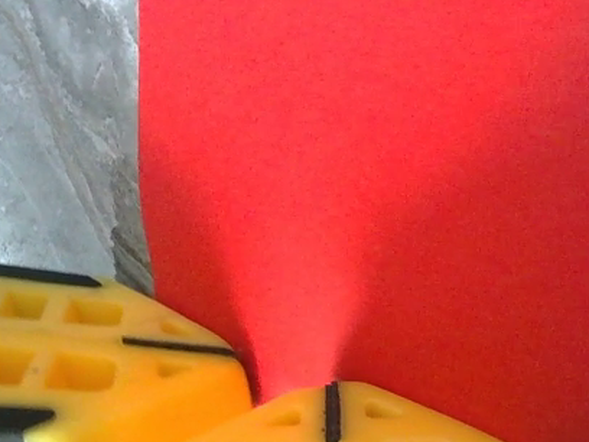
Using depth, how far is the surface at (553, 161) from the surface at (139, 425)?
Approximately 7.0 centimeters.

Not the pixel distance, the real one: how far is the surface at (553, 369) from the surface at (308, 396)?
Approximately 3.6 centimeters.

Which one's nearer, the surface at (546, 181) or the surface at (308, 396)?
The surface at (546, 181).

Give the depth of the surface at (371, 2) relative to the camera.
Approximately 6.9 centimeters.

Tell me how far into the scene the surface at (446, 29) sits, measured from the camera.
Approximately 6.3 centimeters.

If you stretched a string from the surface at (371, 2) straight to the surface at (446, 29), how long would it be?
Approximately 1.1 centimeters.

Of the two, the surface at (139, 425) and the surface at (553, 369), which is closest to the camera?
The surface at (553, 369).

